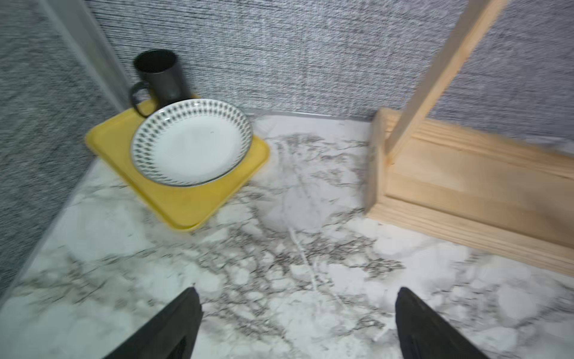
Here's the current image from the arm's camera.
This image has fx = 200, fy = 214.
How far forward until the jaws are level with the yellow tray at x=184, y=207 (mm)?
Approximately 211 mm.
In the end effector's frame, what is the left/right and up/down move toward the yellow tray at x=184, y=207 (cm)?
17.7 cm left, 9.2 cm down.
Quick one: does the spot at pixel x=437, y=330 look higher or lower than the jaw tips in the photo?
Lower.
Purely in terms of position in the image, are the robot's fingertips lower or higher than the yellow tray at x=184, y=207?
Lower.
